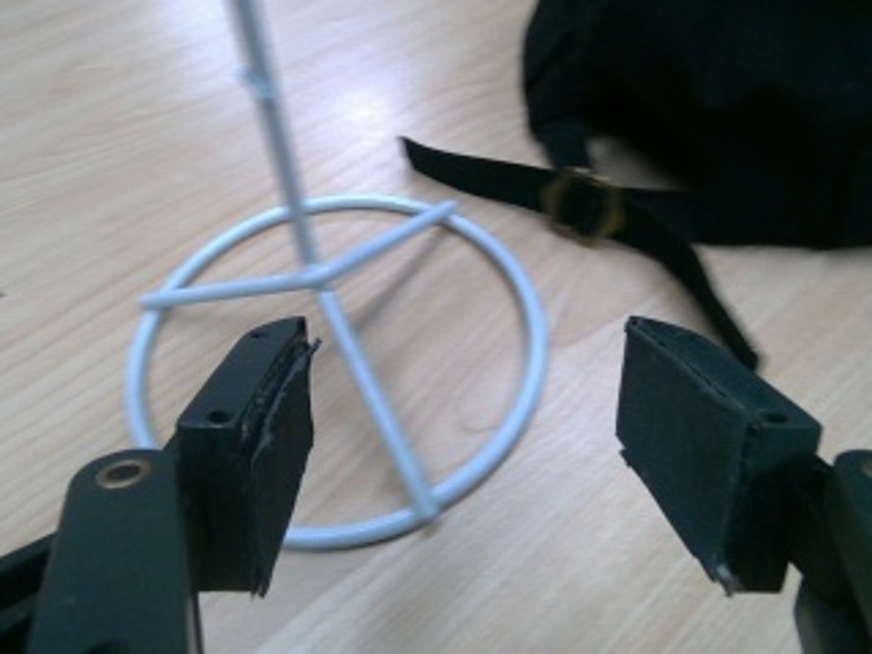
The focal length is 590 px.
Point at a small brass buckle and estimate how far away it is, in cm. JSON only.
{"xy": [573, 175], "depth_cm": 21.7}
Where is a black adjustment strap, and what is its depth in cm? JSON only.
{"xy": [592, 211], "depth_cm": 21.7}
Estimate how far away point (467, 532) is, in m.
0.159
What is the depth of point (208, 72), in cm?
30.8
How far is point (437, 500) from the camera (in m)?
0.161
